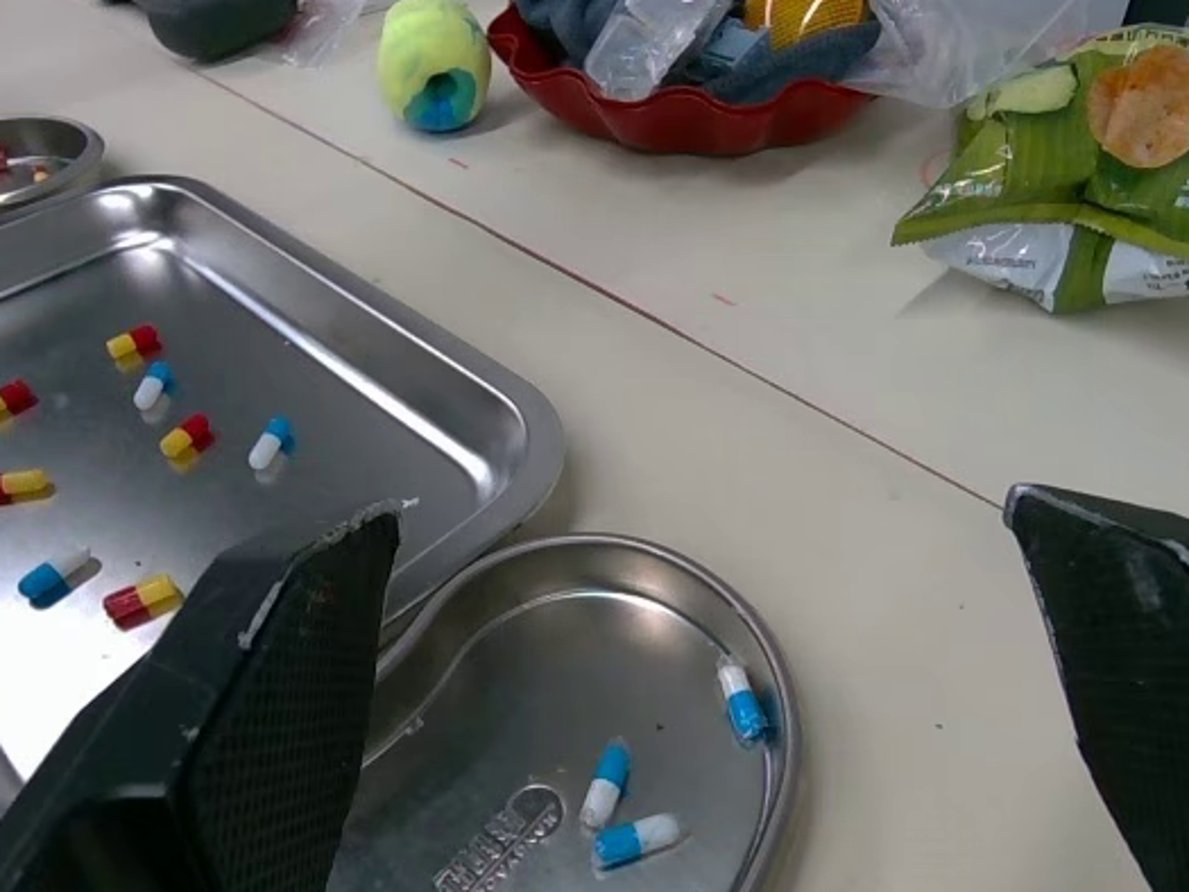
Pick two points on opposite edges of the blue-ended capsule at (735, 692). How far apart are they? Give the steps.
Real span ≈ 2.4 cm
Edge pixels: (720, 658), (757, 740)
Span in pixels = √((757 − 720)² + (740 − 658)²) = 90 px
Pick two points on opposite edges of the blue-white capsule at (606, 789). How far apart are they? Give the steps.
Real span ≈ 2.2 cm
Edge pixels: (591, 829), (624, 743)
Span in pixels = √((624 − 591)² + (829 − 743)²) = 92 px
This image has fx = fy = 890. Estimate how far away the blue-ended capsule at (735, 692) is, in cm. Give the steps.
Distance = focal length × real span / span in pixels = 890 × 2.4 / 90 = 23.7 cm
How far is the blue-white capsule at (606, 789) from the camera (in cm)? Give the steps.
Distance = focal length × real span / span in pixels = 890 × 2.2 / 92 = 21.3 cm
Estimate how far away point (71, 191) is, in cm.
40.5
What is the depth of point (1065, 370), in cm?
33.0
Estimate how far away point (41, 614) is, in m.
0.26
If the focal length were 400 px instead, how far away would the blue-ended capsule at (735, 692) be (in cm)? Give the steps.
Distance = focal length × real span / span in pixels = 400 × 2.4 / 90 = 10.7 cm
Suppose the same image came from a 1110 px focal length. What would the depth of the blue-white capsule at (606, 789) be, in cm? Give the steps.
Distance = focal length × real span / span in pixels = 1110 × 2.2 / 92 = 26.5 cm
